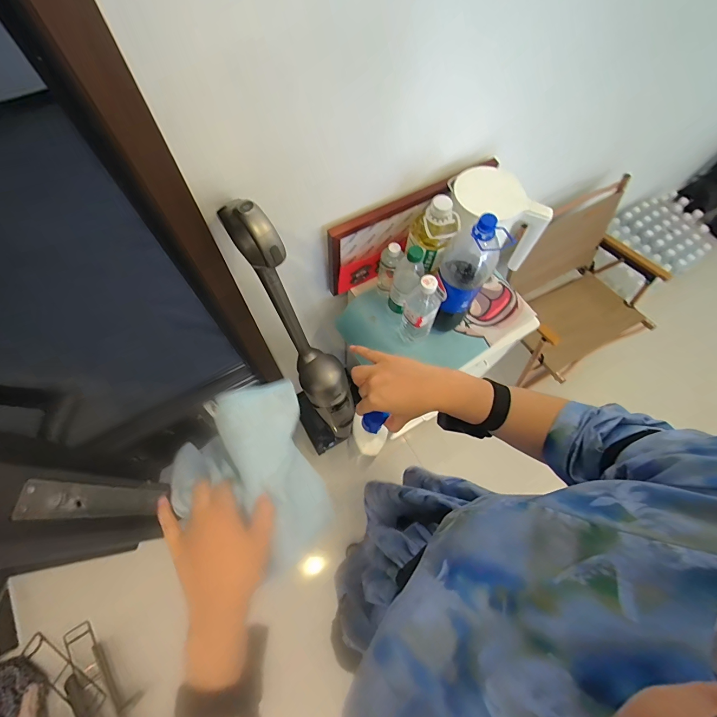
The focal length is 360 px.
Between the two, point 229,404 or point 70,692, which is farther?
point 70,692

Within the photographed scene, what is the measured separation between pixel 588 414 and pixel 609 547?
206 mm

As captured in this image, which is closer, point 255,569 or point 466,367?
point 255,569

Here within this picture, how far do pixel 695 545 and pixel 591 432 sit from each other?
191 millimetres

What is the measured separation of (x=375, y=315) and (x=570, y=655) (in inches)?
30.00

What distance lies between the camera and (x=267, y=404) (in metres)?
0.398

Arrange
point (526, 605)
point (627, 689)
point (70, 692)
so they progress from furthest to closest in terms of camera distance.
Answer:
point (70, 692), point (526, 605), point (627, 689)

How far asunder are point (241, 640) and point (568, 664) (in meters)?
0.247

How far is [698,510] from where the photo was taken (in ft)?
0.663

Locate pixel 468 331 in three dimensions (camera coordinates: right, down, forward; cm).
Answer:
(27.5, -6.7, 88.7)

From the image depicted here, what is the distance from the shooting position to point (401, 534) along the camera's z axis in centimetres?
48.2

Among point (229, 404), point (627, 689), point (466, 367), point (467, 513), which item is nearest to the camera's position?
point (627, 689)

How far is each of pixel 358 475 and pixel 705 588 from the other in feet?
4.320

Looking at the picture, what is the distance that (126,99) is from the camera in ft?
1.235

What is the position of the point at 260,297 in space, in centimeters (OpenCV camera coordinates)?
(-21.1, -13.3, 76.6)

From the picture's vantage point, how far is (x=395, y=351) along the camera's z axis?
0.885 meters

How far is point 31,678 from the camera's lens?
1152 mm

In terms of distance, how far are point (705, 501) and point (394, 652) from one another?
22.3 centimetres

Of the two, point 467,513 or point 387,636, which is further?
point 467,513

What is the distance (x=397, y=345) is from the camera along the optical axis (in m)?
0.877

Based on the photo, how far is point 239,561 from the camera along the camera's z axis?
325mm

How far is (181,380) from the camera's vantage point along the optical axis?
1422mm

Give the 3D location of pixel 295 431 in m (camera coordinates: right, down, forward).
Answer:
(-0.250, 0.291, 1.419)
